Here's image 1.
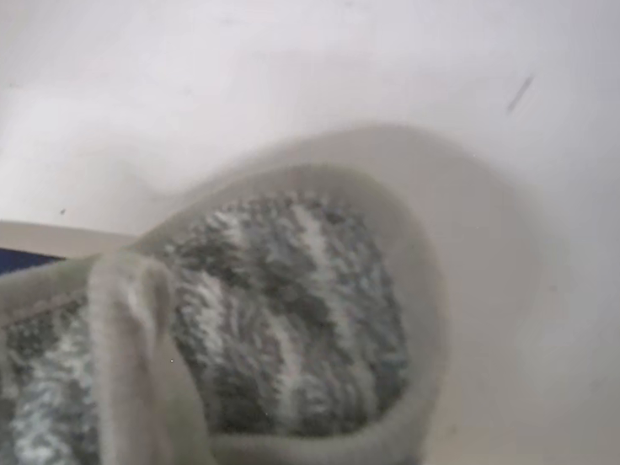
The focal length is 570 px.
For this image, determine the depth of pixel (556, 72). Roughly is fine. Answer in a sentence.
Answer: Pixel (556, 72) appears at a camera distance of 4in.
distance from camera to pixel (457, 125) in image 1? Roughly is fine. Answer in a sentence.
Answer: Pixel (457, 125) in image 1 sits 4in from the camera.
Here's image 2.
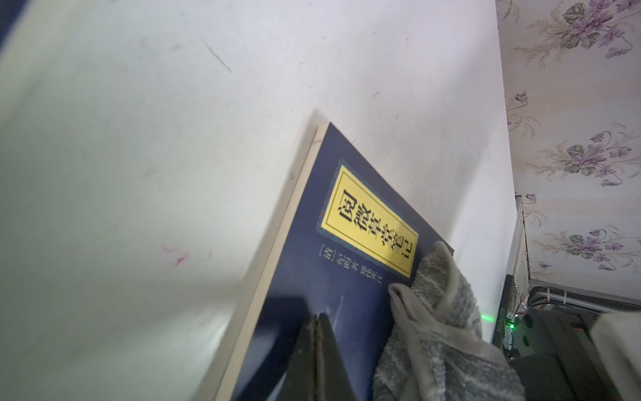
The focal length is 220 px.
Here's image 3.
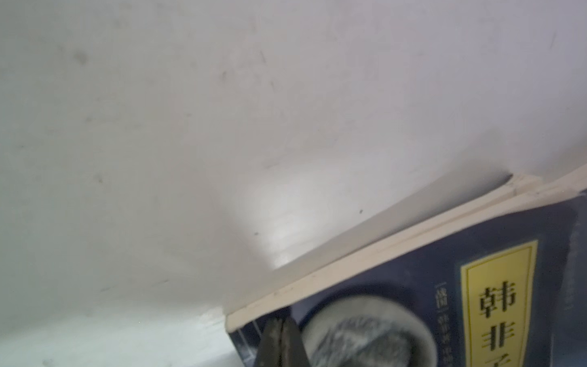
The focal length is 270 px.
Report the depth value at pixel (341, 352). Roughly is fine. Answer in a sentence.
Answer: Measured from the camera, pixel (341, 352) is 4in away.
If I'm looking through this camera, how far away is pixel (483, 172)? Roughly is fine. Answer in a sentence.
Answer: The z-distance from the camera to pixel (483, 172) is 4in.
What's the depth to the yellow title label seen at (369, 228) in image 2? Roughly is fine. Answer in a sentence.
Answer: The range from the camera to the yellow title label seen at (369, 228) in image 2 is 5in.
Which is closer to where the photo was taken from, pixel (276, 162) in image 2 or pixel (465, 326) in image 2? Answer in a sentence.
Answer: From the camera's viewpoint, the closer of pixel (276, 162) in image 2 and pixel (465, 326) in image 2 is pixel (276, 162) in image 2.
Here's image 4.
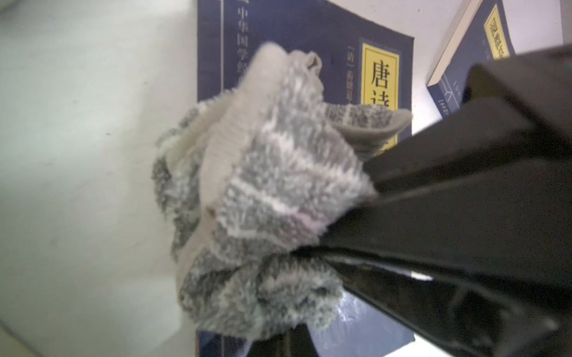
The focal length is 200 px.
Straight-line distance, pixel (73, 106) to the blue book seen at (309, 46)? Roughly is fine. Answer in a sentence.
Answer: From pixel (73, 106) to the blue book seen at (309, 46) it is 4in.
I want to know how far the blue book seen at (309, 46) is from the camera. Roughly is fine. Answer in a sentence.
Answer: In camera coordinates, the blue book seen at (309, 46) has a depth of 4in.
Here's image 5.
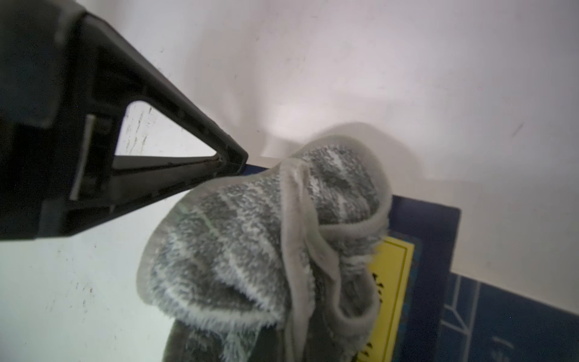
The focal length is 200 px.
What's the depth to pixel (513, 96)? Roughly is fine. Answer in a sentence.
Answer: In this image, the depth of pixel (513, 96) is roughly 3in.
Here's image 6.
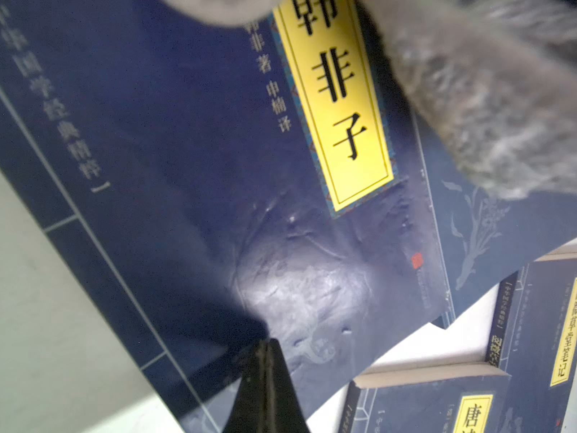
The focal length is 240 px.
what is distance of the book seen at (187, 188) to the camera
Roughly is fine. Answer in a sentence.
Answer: The distance from the camera to the book seen at (187, 188) is 3in.
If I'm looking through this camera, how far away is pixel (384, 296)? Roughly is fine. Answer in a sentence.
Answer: Pixel (384, 296) appears at a camera distance of 5in.
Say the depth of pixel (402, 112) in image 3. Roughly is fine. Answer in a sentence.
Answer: Pixel (402, 112) in image 3 is at a depth of 3in.
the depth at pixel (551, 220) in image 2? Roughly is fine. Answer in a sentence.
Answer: Measured from the camera, pixel (551, 220) in image 2 is 22in away.
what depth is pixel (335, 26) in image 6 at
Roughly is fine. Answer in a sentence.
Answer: Pixel (335, 26) in image 6 has a depth from the camera of 3in.
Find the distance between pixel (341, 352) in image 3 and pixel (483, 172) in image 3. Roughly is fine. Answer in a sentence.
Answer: The actual distance between pixel (341, 352) in image 3 and pixel (483, 172) in image 3 is close to 3in.
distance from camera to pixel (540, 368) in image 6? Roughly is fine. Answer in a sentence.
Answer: In camera coordinates, pixel (540, 368) in image 6 has a depth of 9in.
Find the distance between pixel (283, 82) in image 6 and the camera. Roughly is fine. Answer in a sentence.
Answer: Pixel (283, 82) in image 6 has a depth from the camera of 3in.
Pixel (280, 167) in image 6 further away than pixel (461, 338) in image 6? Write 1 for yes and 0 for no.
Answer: 0
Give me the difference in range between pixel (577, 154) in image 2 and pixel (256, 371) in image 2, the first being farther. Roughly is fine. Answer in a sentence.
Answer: Pixel (577, 154) in image 2 is more remote from the camera than pixel (256, 371) in image 2 by 15in.
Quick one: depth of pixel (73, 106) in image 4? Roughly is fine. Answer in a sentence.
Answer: The depth of pixel (73, 106) in image 4 is 3in.
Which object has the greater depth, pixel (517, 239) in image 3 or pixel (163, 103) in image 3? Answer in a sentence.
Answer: Checking pixel (517, 239) in image 3 against pixel (163, 103) in image 3, the farther from the camera turns out to be pixel (517, 239) in image 3.
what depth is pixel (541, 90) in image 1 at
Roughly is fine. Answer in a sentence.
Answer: The distance from the camera to pixel (541, 90) in image 1 is 4in.
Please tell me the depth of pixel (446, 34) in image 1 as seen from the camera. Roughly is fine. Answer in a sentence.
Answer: Pixel (446, 34) in image 1 is at a depth of 4in.
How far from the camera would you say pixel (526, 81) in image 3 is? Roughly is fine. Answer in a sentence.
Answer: As far as I can tell, pixel (526, 81) in image 3 is 3in from the camera.
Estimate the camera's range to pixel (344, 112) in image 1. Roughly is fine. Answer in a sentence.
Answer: The camera sees pixel (344, 112) in image 1 at a depth of 4in.
